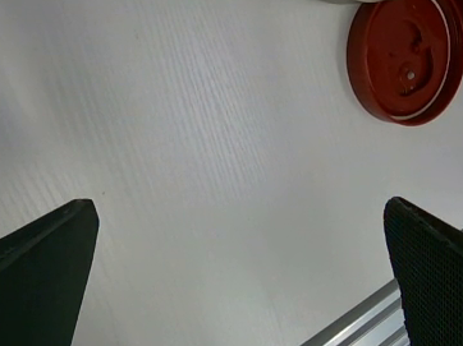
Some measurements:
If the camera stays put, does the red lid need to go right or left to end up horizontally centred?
left

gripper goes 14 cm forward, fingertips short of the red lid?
yes

